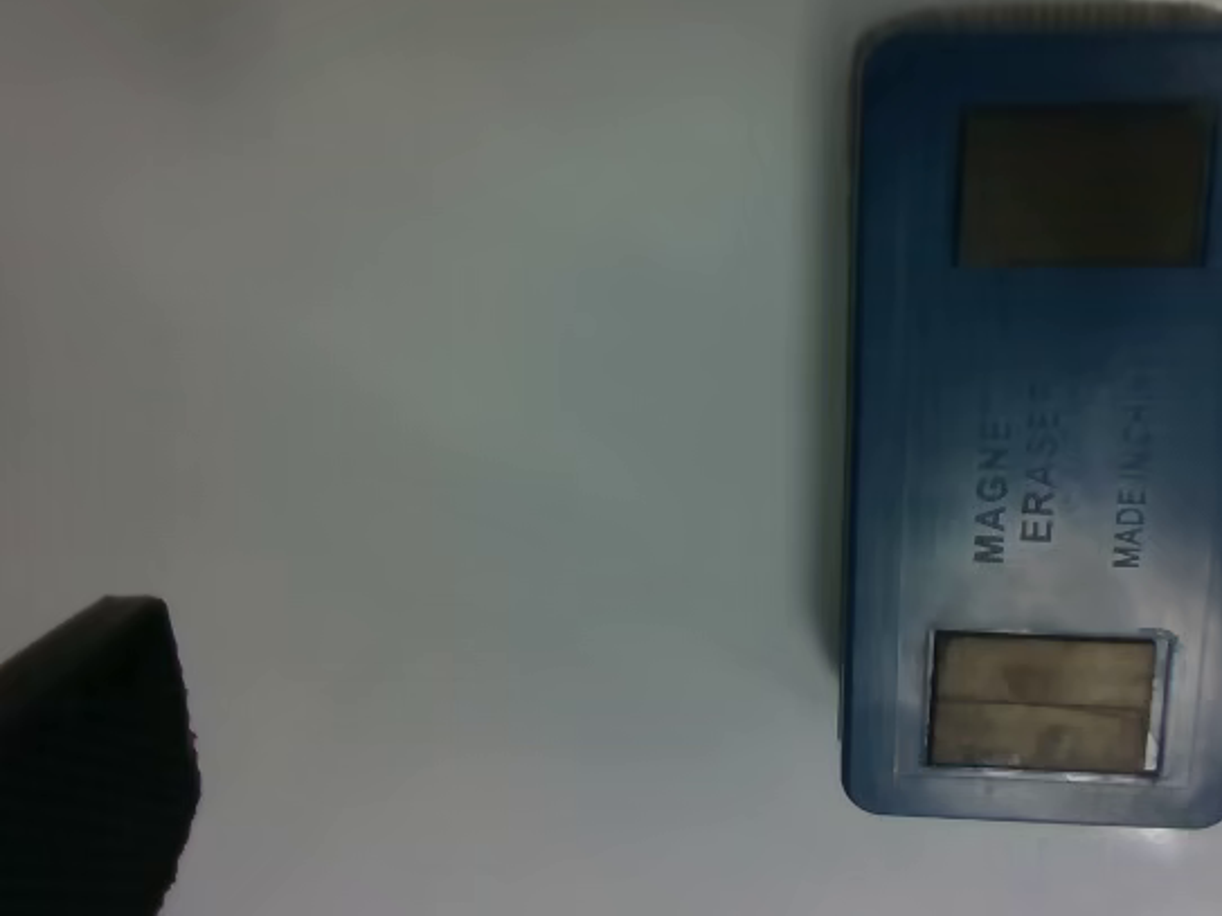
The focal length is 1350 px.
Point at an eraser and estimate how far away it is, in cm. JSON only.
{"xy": [1070, 421], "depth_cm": 17.7}
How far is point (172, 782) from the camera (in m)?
0.116
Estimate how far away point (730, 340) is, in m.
0.199
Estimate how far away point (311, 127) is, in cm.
19.2
